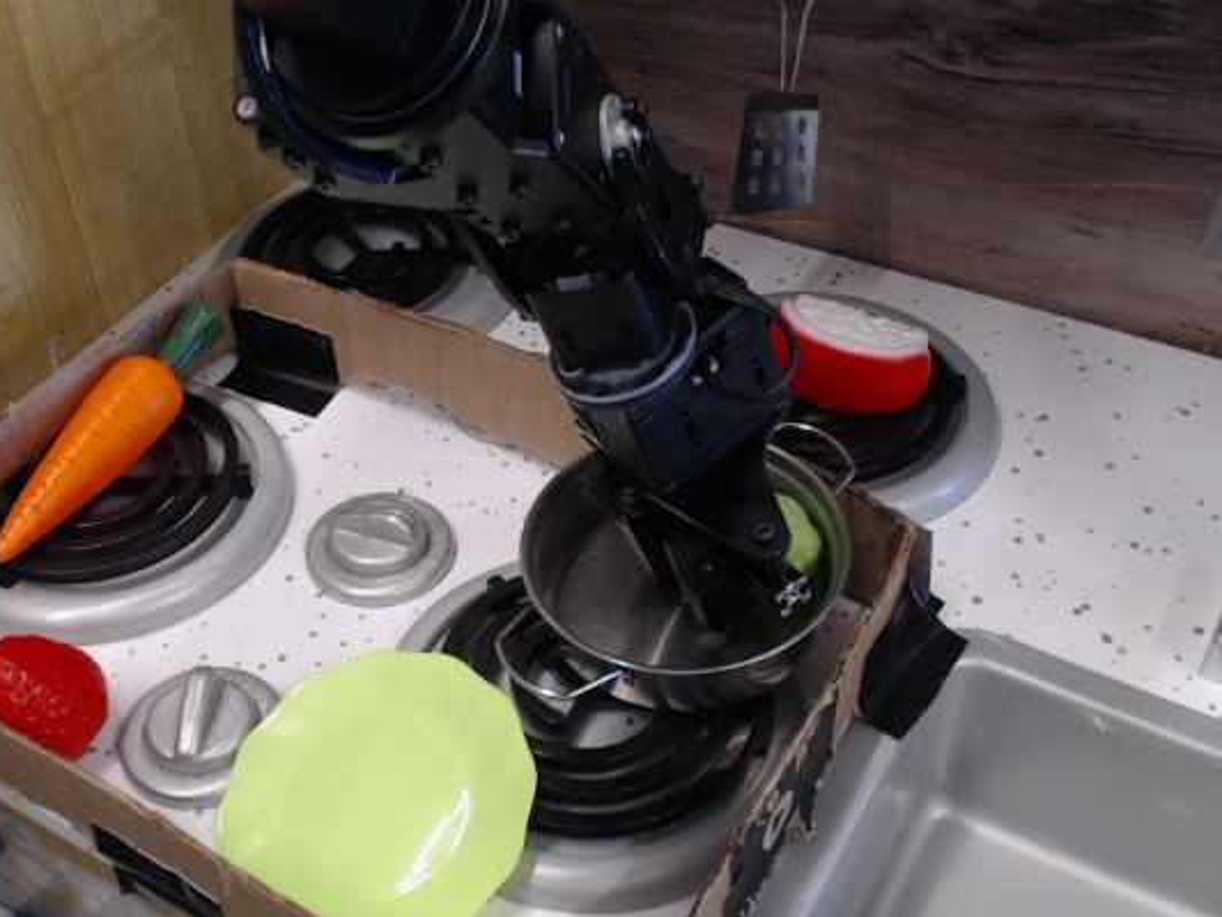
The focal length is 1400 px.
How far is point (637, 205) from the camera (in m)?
0.310
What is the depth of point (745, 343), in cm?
36.7
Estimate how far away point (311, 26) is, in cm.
22.2
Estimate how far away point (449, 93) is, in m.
0.240
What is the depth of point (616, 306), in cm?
33.8
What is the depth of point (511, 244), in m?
0.351
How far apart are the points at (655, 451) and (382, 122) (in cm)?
15.2
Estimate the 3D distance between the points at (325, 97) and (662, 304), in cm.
13.1
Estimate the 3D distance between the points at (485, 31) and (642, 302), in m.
0.109
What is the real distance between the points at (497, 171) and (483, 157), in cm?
0.8
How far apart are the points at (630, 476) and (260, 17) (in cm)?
19.6
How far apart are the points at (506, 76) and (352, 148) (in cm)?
3.3
